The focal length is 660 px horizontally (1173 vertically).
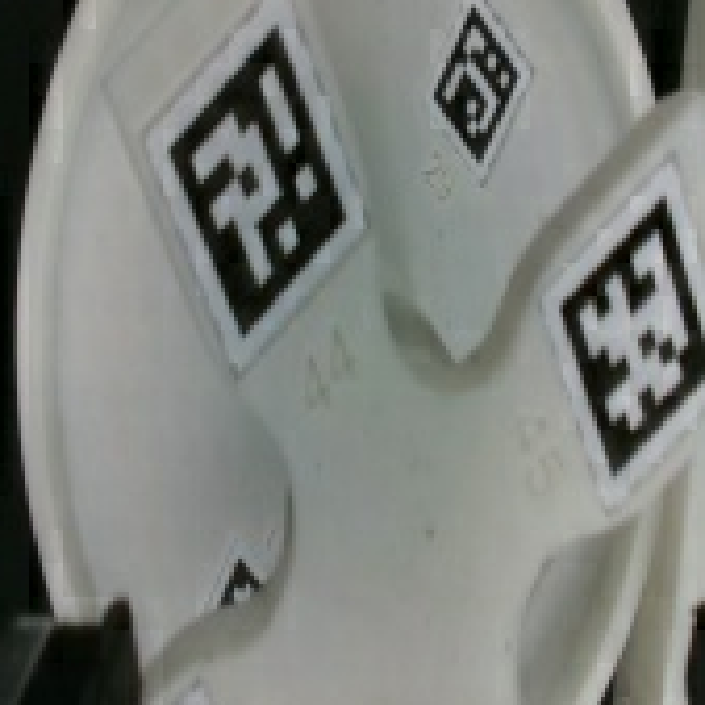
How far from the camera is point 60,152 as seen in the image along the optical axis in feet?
0.64

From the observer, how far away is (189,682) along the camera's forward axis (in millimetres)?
111

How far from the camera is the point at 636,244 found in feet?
0.35

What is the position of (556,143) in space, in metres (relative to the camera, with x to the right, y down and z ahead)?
(0.068, -0.039, 0.216)

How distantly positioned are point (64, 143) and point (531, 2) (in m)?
0.15

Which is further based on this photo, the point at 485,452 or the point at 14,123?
the point at 14,123

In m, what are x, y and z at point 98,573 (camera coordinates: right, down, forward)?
(-0.084, 0.041, 0.222)

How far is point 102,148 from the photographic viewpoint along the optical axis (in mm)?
206

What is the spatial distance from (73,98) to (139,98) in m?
0.11

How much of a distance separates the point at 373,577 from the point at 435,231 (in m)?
0.12

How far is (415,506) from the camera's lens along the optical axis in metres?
0.11

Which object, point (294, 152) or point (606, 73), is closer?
point (294, 152)

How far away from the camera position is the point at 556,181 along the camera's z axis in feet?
0.71

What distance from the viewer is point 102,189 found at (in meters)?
0.21

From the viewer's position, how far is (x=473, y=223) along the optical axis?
0.22 m

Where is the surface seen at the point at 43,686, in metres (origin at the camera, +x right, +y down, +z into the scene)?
(-0.033, 0.020, 0.071)

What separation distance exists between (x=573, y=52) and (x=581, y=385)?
0.12 metres

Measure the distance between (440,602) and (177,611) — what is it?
0.452ft

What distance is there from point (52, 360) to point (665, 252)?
17.8cm

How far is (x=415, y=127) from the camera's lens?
0.698 feet
